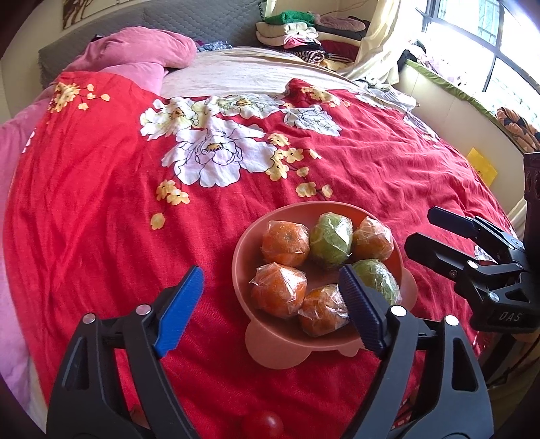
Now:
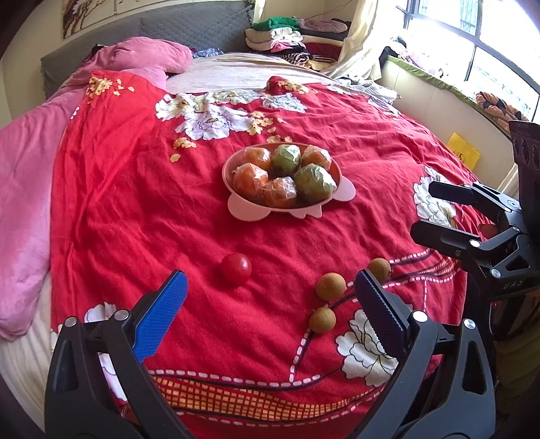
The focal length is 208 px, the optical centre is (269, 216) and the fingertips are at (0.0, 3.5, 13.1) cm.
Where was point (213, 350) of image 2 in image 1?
out of view
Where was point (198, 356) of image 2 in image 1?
out of view
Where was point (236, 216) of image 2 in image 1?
[260, 363]
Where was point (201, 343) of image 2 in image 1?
out of view
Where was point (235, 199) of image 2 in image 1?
[257, 334]
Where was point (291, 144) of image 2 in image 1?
[335, 204]
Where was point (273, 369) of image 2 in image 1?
out of view
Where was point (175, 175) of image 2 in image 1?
[157, 263]
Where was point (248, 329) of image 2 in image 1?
out of view
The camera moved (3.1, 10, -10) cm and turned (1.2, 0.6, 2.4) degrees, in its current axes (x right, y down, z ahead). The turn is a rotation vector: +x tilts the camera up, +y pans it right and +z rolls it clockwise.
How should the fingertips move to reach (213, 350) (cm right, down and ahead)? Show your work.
In image 1: out of view, so can't triangulate
Estimated depth ≈ 13.3 cm
Right of the camera ≈ -4.4 cm
Down from the camera ≈ 10.4 cm
From the fingertips = (right, down, depth) - fingertips = (-4.4, 10.4, 13.3) - (0.0, 3.5, 13.1) = (-4.4, 6.9, 0.2) cm
Between the fingers? no
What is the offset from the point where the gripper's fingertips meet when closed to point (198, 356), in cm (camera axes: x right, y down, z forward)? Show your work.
In image 1: out of view, so can't triangulate
Estimated depth ≈ 12.8 cm
Right of the camera ≈ -5.6 cm
Down from the camera ≈ 11.0 cm
From the fingertips = (right, down, depth) - fingertips = (-5.6, 11.0, 12.8) - (0.0, 3.5, 13.1) = (-5.6, 7.5, -0.3) cm
Between the fingers? no
